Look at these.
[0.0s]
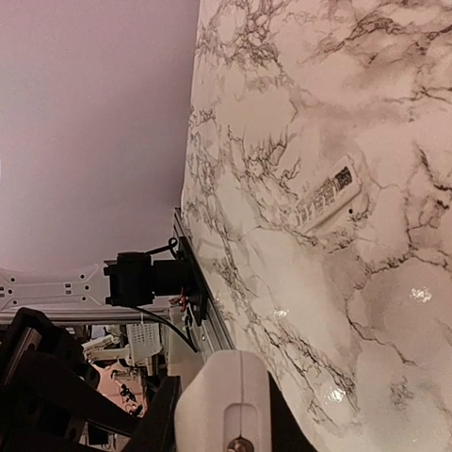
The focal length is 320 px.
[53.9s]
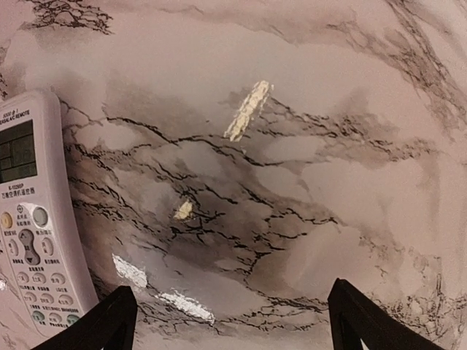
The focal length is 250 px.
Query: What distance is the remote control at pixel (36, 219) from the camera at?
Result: 9.0 centimetres
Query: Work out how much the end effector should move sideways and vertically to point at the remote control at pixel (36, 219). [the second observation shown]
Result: Left by 8.8 centimetres and up by 2.9 centimetres
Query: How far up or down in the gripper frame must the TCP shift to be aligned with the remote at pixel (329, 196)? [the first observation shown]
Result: Up by 2.0 centimetres
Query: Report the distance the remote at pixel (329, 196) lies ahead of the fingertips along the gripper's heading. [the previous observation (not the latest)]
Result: 11.1 centimetres
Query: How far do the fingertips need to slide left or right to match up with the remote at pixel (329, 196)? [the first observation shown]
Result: Right by 7.1 centimetres
